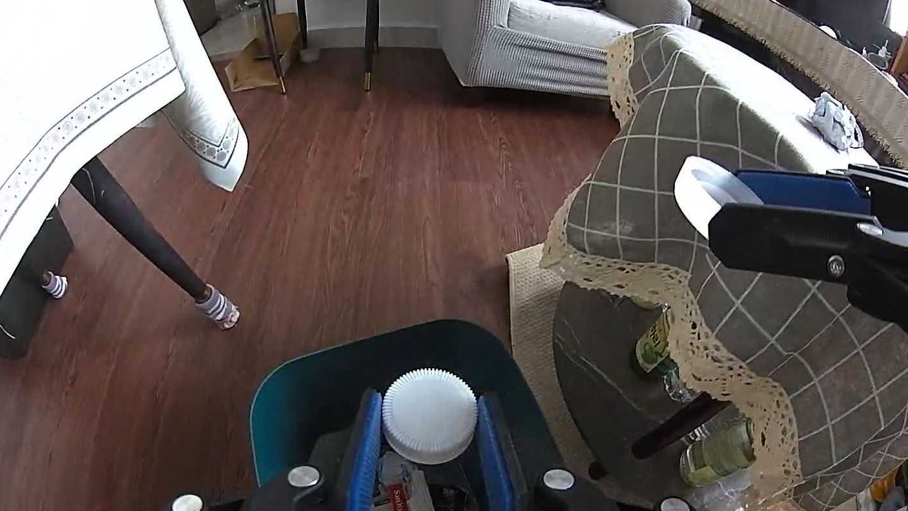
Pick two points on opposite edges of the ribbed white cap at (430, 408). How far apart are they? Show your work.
Real span ≈ 3.1 cm
Edge pixels: (430, 368), (430, 465)
Apparent span = 465 - 368 = 97 px
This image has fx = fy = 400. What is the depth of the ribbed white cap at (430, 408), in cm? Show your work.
Depth = focal length * real span / apparent span = 400 * 3.1 / 97 = 12.8 cm
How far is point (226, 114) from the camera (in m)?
0.364
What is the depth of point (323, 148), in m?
0.959
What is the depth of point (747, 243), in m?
0.080
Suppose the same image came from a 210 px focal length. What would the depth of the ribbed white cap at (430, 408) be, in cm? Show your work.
Depth = focal length * real span / apparent span = 210 * 3.1 / 97 = 6.7 cm
